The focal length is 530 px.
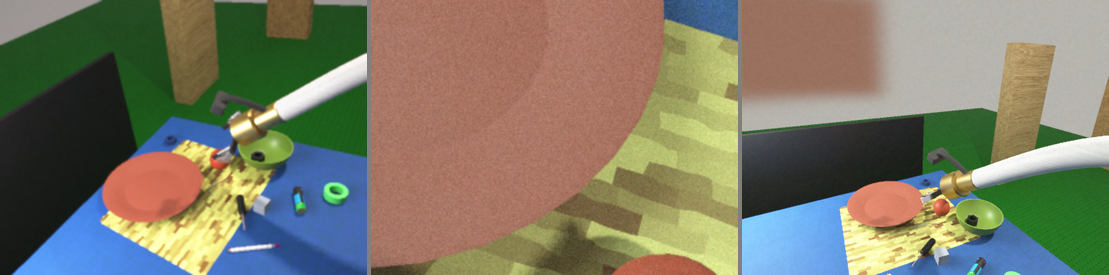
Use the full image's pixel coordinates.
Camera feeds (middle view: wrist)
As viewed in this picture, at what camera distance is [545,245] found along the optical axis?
0.757 ft

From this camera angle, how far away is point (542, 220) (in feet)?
0.773

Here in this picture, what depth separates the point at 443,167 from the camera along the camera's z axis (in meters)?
0.235

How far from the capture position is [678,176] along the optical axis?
0.251 m

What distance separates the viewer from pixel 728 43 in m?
0.288
